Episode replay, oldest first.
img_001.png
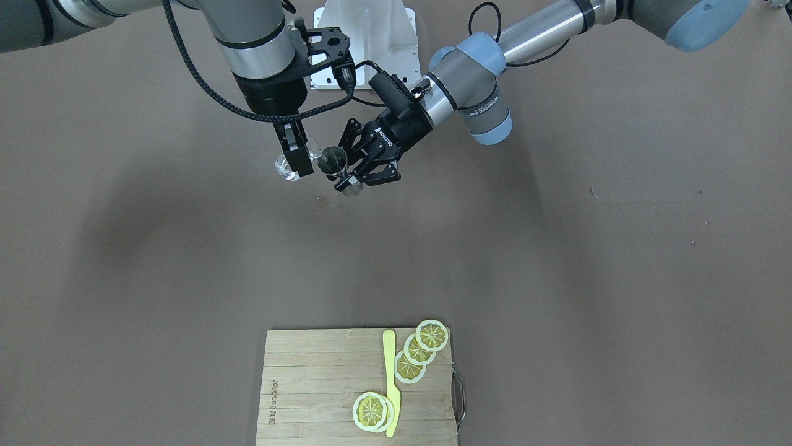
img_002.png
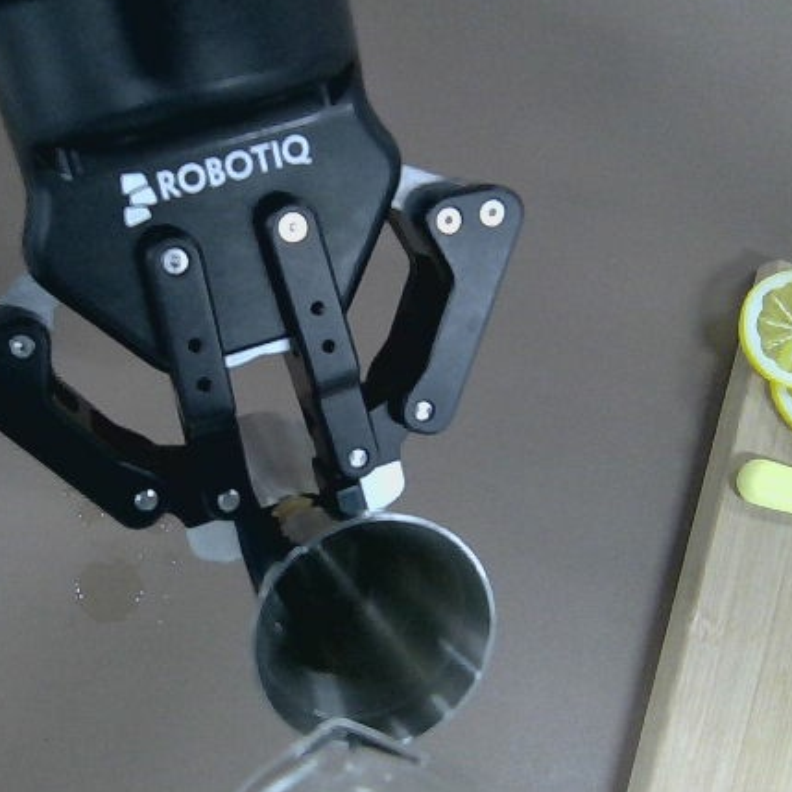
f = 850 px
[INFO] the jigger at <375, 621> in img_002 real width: 5cm
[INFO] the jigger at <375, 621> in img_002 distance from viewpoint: 19cm
